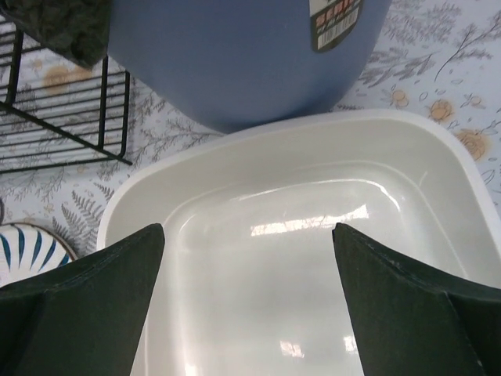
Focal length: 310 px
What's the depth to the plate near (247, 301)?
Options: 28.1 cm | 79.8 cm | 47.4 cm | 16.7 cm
28.1 cm
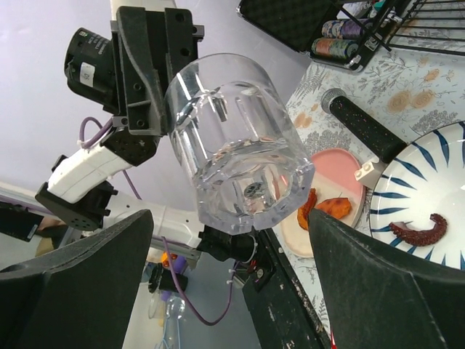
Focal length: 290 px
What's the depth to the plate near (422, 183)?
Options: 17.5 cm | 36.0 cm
36.0 cm
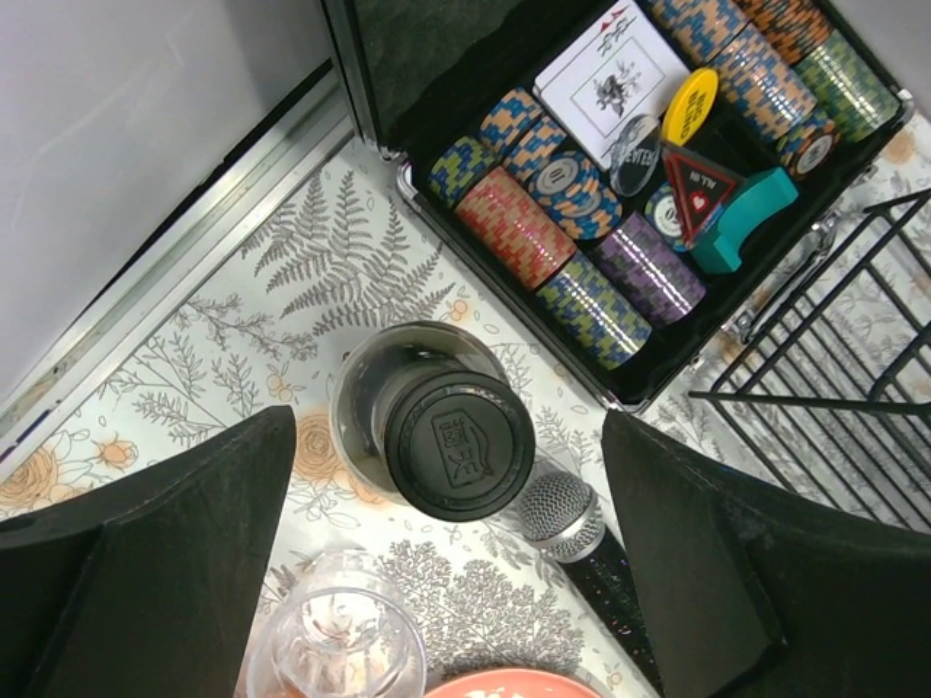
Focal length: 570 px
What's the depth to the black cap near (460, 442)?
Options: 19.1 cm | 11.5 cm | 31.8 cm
11.5 cm
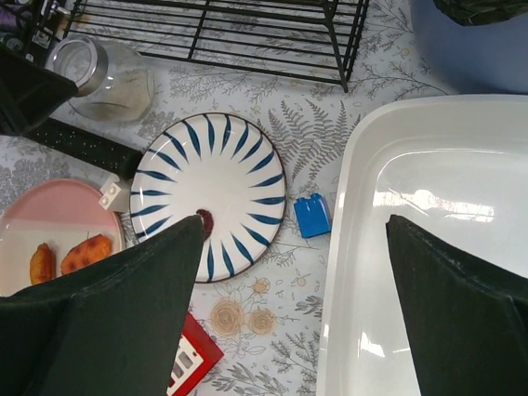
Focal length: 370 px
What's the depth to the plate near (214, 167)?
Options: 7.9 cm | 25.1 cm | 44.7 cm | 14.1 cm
44.7 cm
